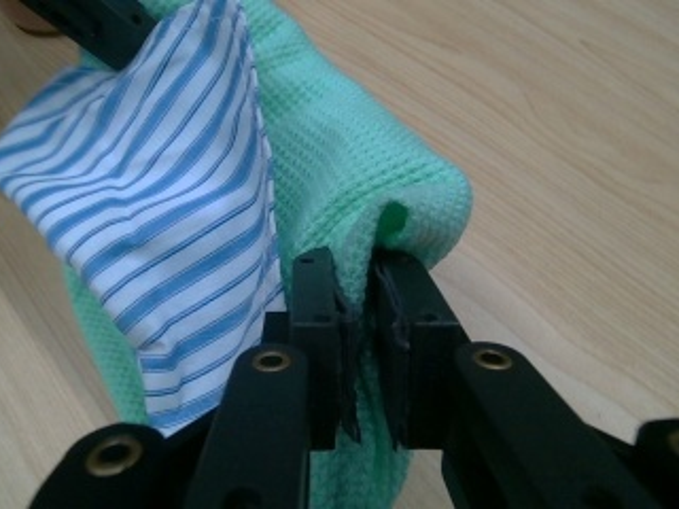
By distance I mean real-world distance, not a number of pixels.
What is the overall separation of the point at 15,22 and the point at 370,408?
286mm

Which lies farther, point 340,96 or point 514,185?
point 514,185

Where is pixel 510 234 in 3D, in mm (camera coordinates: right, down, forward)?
(73, -9, 202)

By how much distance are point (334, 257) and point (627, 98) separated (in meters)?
0.232

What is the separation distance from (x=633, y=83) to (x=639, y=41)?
1.54 inches

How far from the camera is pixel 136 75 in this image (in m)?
0.131

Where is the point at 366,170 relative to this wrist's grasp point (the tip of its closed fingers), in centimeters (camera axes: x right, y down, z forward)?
(0.3, -2.7, -1.3)

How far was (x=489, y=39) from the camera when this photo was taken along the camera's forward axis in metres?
0.268

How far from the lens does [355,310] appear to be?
0.092 meters

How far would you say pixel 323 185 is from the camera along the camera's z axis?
102mm

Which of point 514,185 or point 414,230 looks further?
point 514,185

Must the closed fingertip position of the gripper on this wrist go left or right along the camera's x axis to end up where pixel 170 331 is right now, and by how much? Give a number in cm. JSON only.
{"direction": "left", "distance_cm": 4.5}

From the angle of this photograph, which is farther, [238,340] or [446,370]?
[238,340]

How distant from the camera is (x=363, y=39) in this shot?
26.1cm

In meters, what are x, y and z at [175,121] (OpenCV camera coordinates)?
(-0.048, -0.039, 0.132)

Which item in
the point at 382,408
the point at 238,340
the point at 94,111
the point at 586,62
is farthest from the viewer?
the point at 586,62

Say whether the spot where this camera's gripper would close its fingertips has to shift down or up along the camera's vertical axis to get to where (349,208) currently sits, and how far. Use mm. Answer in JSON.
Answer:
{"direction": "up", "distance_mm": 18}

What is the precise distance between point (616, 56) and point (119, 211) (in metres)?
0.277

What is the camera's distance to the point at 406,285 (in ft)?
0.282

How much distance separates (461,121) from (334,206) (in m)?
0.159

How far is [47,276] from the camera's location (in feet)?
0.575

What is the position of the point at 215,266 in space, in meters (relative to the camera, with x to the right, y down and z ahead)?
(-0.033, 0.003, 0.121)

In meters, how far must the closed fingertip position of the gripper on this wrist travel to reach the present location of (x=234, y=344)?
0.032

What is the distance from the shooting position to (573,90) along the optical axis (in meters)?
0.251

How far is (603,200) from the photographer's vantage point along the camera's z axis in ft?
0.706

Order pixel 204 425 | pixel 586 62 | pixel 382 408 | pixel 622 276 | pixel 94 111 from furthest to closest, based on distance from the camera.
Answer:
pixel 586 62, pixel 622 276, pixel 94 111, pixel 382 408, pixel 204 425

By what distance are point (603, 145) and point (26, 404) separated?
272 mm
